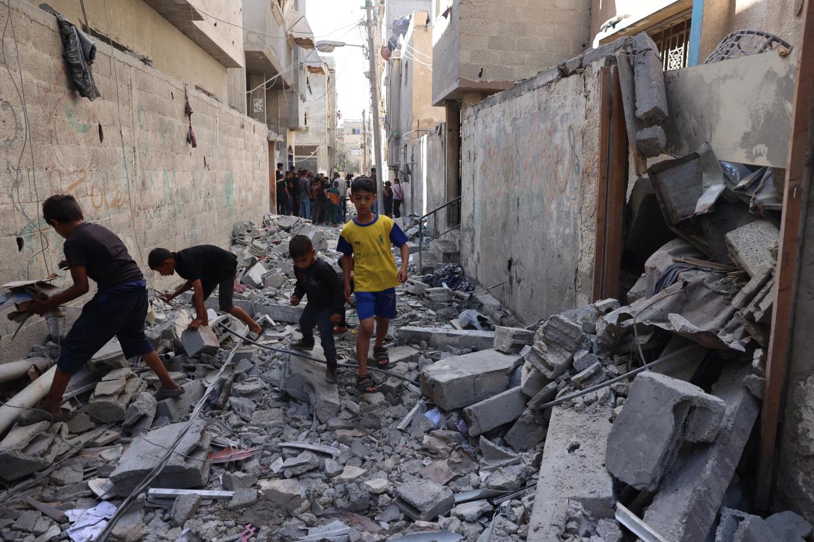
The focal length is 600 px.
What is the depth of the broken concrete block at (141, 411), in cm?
416.4
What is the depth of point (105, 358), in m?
4.500
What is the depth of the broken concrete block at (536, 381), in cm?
397.7
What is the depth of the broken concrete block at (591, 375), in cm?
363.9
